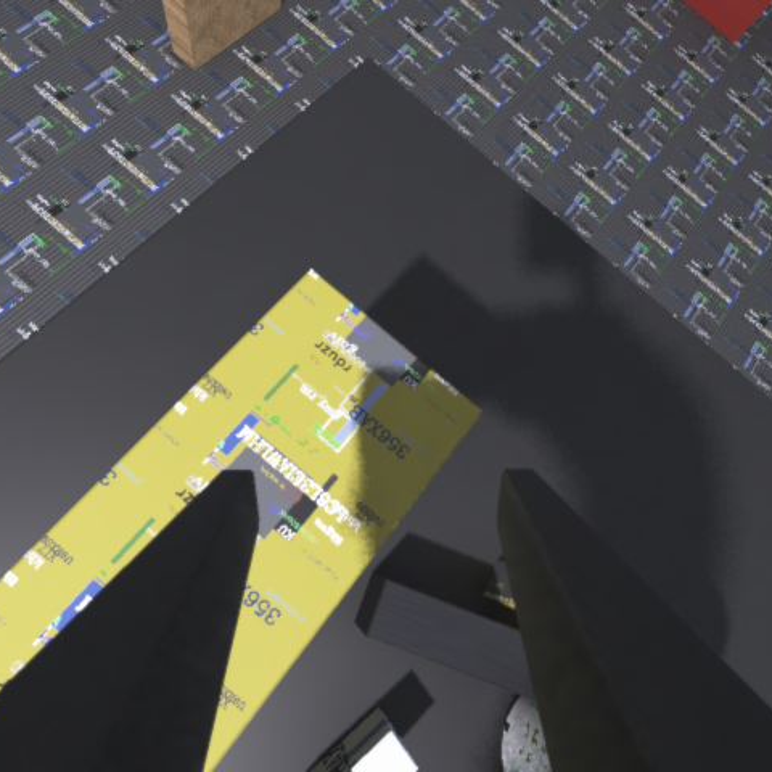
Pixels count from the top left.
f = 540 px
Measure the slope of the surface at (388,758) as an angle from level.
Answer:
0 degrees
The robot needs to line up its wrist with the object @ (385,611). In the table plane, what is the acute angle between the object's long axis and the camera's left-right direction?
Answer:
21 degrees
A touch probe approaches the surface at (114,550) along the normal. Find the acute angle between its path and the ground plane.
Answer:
90 degrees
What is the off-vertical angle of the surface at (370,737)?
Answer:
0 degrees
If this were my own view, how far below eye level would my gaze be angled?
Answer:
72 degrees
